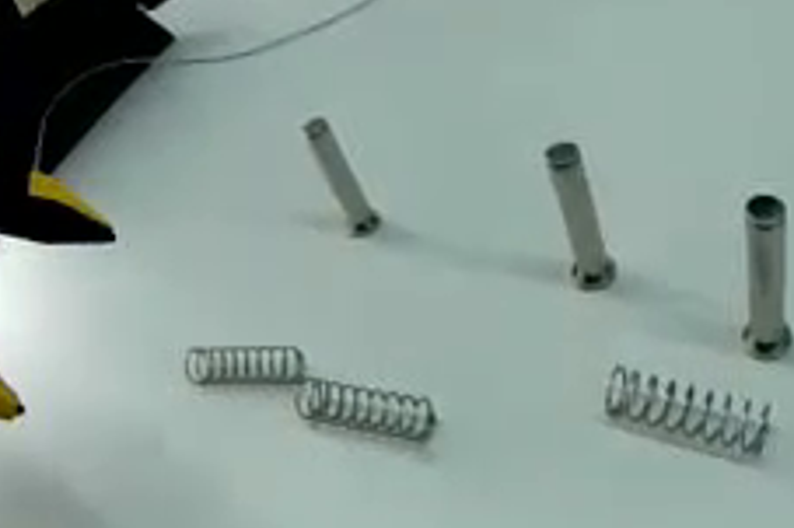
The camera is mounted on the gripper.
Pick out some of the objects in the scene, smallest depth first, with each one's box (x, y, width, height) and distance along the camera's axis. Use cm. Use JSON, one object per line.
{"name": "metal spring", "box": [605, 364, 168, 98], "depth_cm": 20.2}
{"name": "metal cylindrical pin", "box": [742, 196, 52, 164], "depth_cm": 21.6}
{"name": "metal spring", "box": [294, 378, 143, 63], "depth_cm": 25.1}
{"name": "metal cylindrical pin", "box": [546, 143, 70, 147], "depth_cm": 26.2}
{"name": "metal spring", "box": [185, 346, 119, 39], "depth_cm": 29.3}

